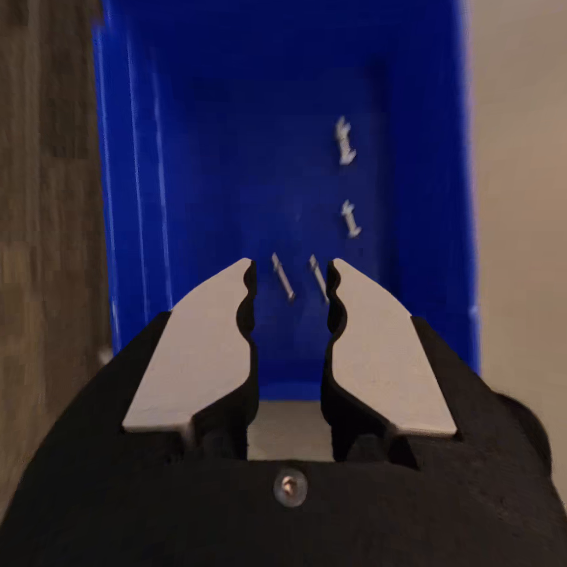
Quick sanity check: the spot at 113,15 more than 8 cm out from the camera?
yes
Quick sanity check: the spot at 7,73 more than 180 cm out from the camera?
no
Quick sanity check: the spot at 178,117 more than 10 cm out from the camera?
yes
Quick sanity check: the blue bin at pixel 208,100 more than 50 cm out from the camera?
no
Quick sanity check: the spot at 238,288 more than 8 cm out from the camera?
yes
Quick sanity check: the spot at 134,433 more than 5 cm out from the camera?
yes
